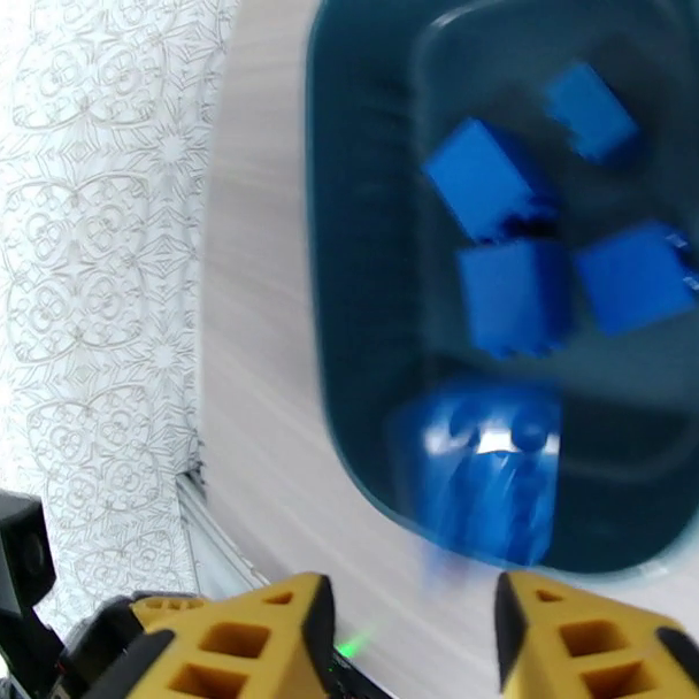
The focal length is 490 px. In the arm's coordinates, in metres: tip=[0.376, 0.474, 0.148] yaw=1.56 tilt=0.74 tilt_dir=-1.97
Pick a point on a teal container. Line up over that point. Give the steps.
Teal container: pixel (398, 69)
Going straight down, the gripper lands at: (627, 421)
Error right in the image ~ -0.110 m
Error up in the image ~ 0.160 m
Image right, in the arm's axes = (cos(yaw), sin(yaw)) = (cos(1.56), sin(1.56)) = (0.011, 1.000)
Image up, in the arm's axes = (-sin(yaw), cos(yaw)) = (-1.000, 0.011)
Move = error right * image right + error up * image up = -0.110 * (0.011, 1.000) + 0.160 * (-1.000, 0.011) = (-0.161, -0.108) m
Target = tip + move = (0.376, 0.474) + (-0.161, -0.108) = (0.215, 0.366) m
Length of the move = sqrt((-0.161)**2 + (-0.108)**2) = 0.194 m
Lined up before the move (within 0.02 m)? 0.194 >= 0.02, so no
